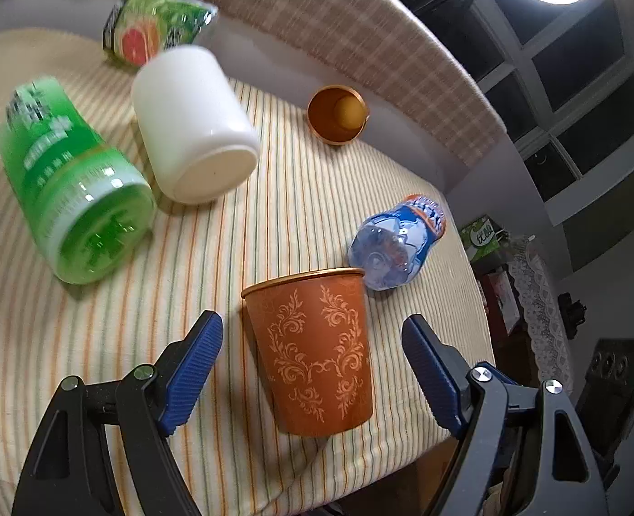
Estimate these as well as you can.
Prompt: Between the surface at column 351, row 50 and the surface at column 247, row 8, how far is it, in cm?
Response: 14.8 cm

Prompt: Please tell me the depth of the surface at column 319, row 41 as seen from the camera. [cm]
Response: 27.8 cm

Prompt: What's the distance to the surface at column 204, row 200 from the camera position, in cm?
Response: 17.8 cm

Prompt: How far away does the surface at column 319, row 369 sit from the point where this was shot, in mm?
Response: 128 mm

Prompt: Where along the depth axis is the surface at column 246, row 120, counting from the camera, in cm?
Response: 15.3 cm

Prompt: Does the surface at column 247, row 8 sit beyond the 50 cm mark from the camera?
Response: No

